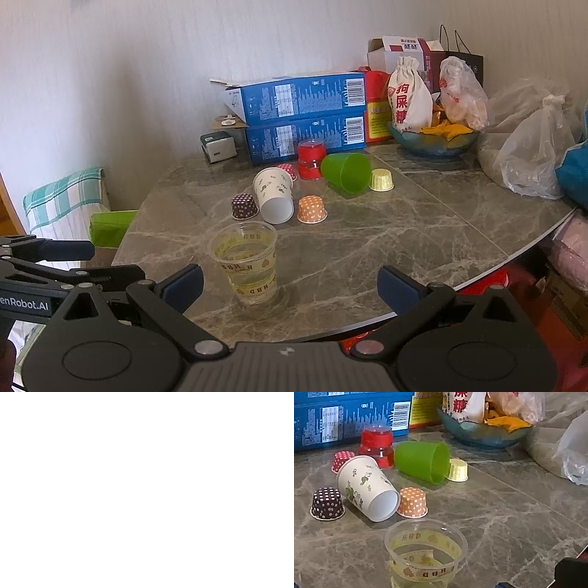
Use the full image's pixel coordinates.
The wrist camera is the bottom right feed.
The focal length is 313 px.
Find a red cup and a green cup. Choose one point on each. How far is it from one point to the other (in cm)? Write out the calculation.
Red cup: at (376, 442), depth ≈ 55.4 cm
Green cup: at (423, 461), depth ≈ 51.1 cm
Offset in the image plane ≈ 9.1 cm
Depth offset = 55.4 - 51.1 = 4.3 cm
Total distance = sqrt(offset in the image plane^2 + depth offset^2) = sqrt(9.1^2 + 4.3^2) = 10.1 cm
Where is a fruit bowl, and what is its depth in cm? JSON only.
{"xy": [484, 427], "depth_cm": 64.7}
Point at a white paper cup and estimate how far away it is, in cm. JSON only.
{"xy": [369, 494], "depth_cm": 40.6}
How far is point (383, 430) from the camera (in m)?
0.561
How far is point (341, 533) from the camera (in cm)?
40.4
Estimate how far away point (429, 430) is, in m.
0.814
